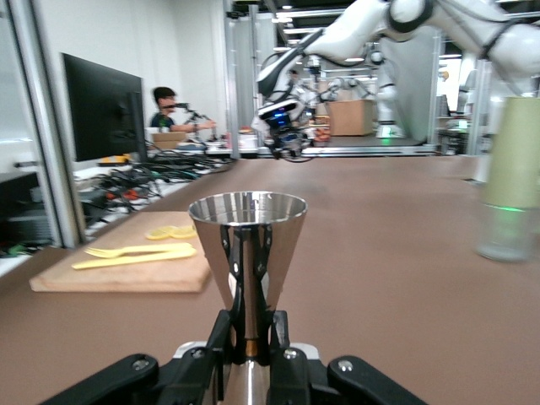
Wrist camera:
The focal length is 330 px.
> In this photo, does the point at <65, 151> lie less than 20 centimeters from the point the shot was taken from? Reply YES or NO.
NO.
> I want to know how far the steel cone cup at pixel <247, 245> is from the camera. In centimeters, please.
11.1 centimeters.
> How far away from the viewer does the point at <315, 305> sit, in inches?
15.6 inches.
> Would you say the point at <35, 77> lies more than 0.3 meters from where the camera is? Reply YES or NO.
YES.
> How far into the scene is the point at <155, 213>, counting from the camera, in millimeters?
752 millimeters.
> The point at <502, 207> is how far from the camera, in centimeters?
47.0 centimeters.
